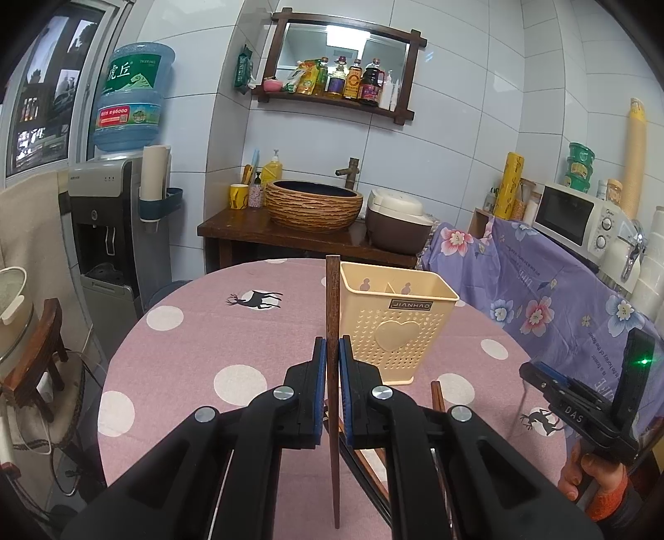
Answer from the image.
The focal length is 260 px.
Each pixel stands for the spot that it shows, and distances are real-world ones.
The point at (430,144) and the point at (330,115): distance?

51.7 cm.

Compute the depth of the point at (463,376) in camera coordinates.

37.0 cm.

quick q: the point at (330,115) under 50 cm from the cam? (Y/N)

N.

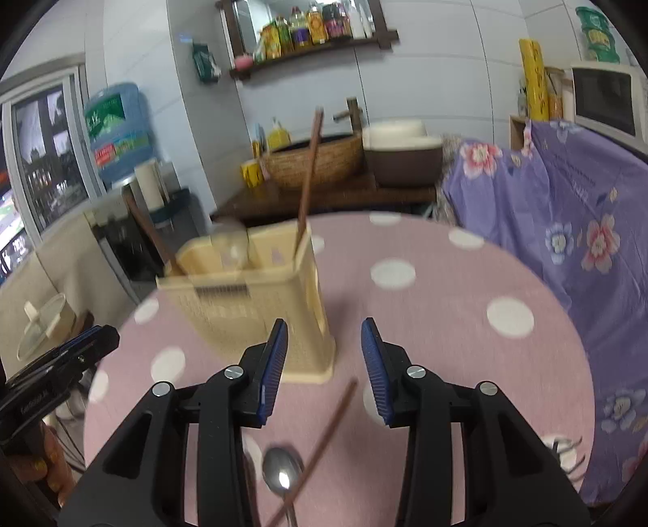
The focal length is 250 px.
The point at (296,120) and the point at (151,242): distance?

82.0 cm.

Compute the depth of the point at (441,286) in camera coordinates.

33.2 cm.

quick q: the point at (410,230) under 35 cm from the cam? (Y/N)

N.

